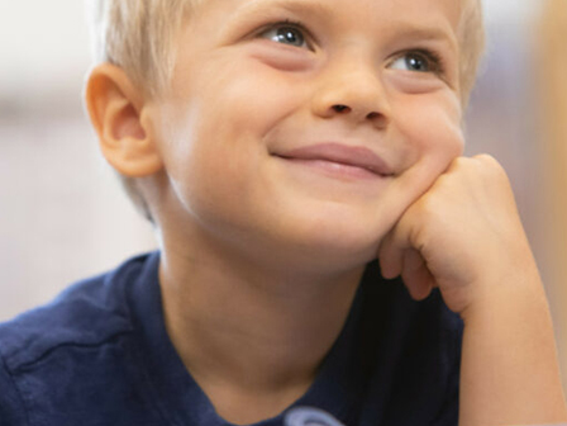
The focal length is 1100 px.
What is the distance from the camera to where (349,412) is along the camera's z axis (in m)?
0.77

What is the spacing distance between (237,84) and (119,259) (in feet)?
6.93

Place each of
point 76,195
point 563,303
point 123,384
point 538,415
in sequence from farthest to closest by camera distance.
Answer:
point 76,195, point 563,303, point 123,384, point 538,415

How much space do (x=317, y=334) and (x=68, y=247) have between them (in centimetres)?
203

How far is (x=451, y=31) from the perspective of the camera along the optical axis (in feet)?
2.51

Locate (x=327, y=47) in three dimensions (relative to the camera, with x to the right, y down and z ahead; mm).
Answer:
(28, -106, 706)

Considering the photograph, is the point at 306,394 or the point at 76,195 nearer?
the point at 306,394

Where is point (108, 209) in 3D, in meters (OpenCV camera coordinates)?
(-0.44, -0.01, 2.79)

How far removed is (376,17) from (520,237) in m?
0.17

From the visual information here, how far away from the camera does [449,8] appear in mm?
771

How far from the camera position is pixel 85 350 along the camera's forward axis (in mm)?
769

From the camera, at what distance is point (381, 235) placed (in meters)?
0.71

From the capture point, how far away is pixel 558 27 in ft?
7.39

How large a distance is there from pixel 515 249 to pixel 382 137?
0.36ft

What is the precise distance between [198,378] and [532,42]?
5.43 ft

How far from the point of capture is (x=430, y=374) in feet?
2.55

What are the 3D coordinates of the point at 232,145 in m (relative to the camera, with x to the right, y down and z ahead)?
(-0.03, -0.04, 0.71)

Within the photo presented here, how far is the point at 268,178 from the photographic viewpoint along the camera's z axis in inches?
27.8

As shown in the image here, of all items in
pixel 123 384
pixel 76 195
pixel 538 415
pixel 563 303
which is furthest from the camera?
pixel 76 195

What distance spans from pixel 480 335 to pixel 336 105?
0.55 ft

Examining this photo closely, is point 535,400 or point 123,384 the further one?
point 123,384

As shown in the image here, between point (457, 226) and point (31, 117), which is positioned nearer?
point (457, 226)

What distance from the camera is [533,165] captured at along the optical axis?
8.14 ft
